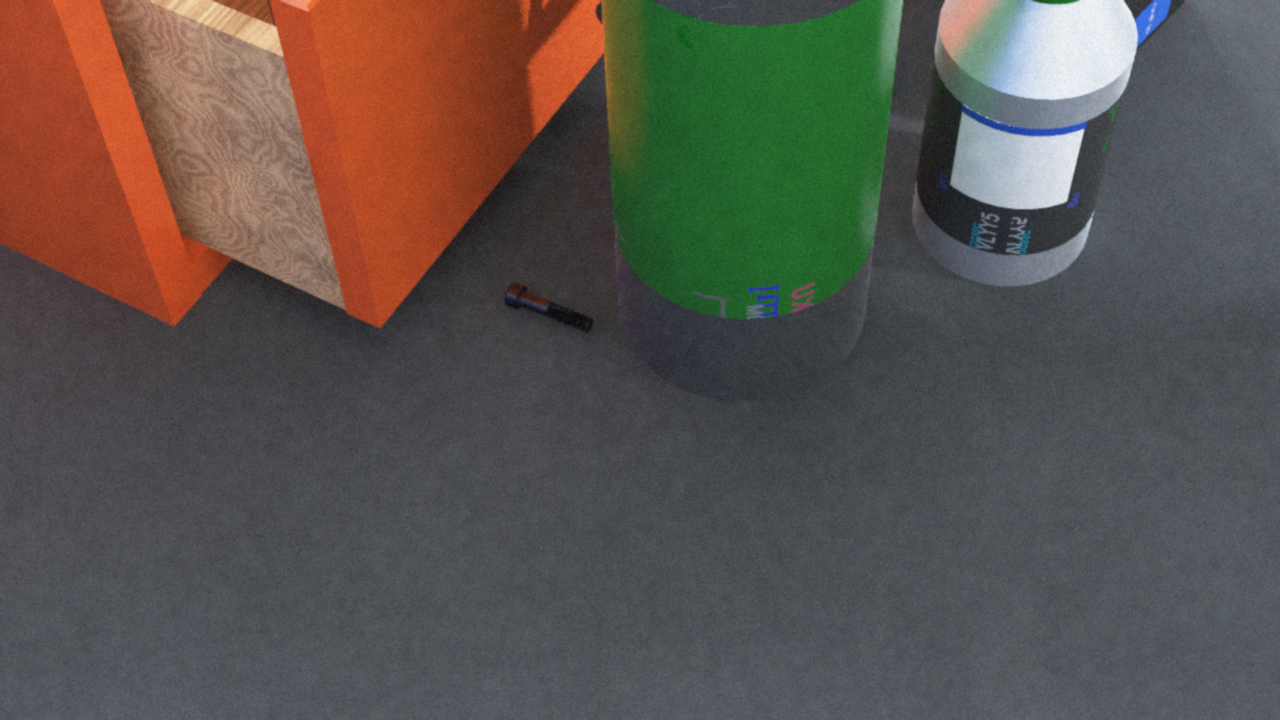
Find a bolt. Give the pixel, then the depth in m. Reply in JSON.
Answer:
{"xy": [545, 307], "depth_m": 0.563}

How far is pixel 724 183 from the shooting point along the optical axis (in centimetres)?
47.1

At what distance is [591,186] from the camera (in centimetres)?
60.0

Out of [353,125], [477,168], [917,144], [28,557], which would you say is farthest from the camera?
[917,144]

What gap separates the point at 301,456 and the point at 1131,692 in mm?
241

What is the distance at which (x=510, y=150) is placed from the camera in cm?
57.9

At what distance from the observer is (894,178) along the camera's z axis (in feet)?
1.964

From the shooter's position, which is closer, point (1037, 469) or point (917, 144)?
point (1037, 469)

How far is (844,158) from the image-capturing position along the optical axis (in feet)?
1.557

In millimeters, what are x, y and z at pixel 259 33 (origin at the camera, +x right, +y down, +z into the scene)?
(-98, -84, 476)

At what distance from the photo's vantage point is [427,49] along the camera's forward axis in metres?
0.506

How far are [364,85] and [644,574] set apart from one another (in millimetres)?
153

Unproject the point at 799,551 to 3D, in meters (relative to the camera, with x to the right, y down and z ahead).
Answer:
(0.045, 0.053, 0.517)

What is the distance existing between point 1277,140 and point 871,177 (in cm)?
18.4

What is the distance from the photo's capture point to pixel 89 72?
0.486m

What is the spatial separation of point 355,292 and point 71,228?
0.092 m

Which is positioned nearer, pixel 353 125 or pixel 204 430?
pixel 353 125

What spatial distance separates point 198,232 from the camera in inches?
22.30
